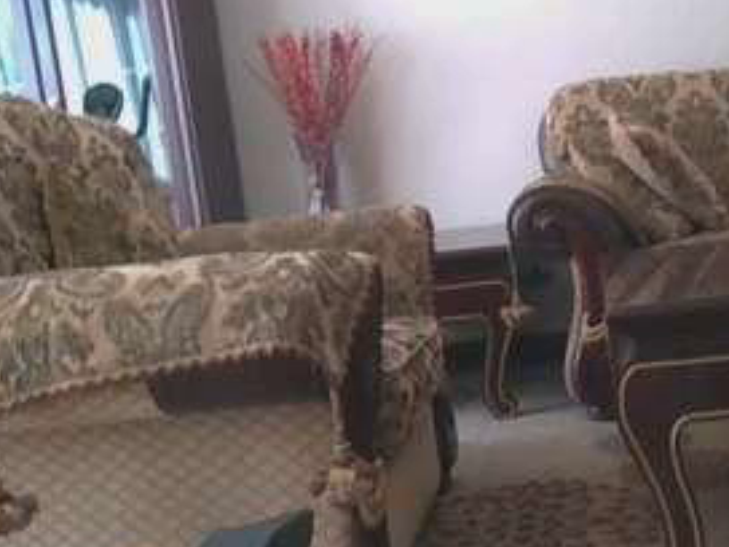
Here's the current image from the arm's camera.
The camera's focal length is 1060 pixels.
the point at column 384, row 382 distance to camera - 1.81 metres
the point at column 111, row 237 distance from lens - 2.06 metres
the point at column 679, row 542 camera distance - 1.71 metres
